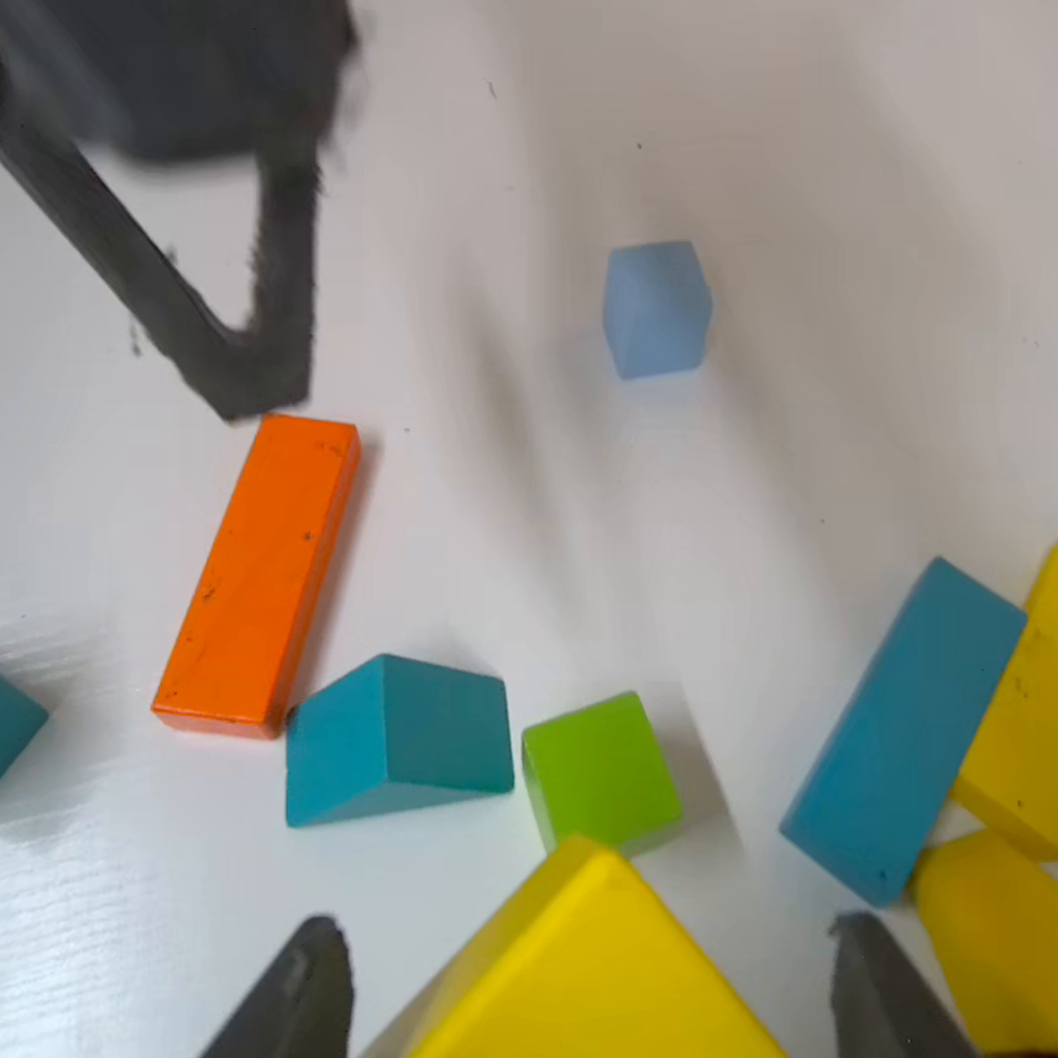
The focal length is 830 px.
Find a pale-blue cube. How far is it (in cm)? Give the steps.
Pixel: (656, 293)
Opposite edges: (605, 316), (711, 301)
Span in the image = √((711 − 605)² + (316 − 301)²) = 107 px
Physical span ≈ 3.6 cm
Distance = focal length × physical span / span in the image = 830 × 3.6 / 107 = 27.9 cm
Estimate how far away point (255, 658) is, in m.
0.219
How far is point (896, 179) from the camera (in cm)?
36.3
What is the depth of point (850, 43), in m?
0.417
